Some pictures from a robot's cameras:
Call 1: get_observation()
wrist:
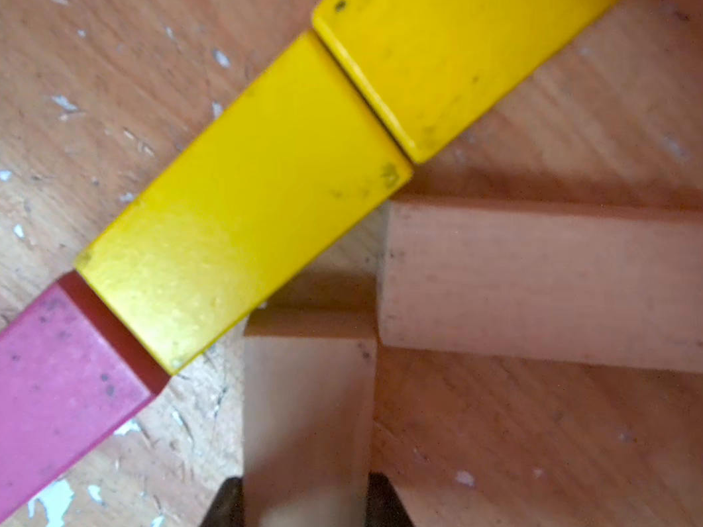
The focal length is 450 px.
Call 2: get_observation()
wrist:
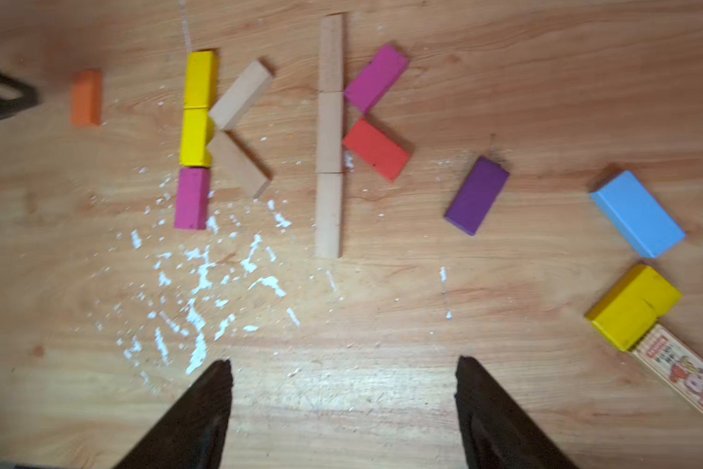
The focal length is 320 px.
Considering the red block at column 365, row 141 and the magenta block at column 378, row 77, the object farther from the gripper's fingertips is the magenta block.
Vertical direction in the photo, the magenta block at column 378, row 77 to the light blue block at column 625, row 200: down.
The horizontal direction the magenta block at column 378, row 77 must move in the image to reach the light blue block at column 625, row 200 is right.
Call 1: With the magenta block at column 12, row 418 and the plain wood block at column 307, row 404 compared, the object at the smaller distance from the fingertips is the plain wood block.
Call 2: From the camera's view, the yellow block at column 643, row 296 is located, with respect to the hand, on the right.
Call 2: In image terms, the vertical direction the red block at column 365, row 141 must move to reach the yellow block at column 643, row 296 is down.
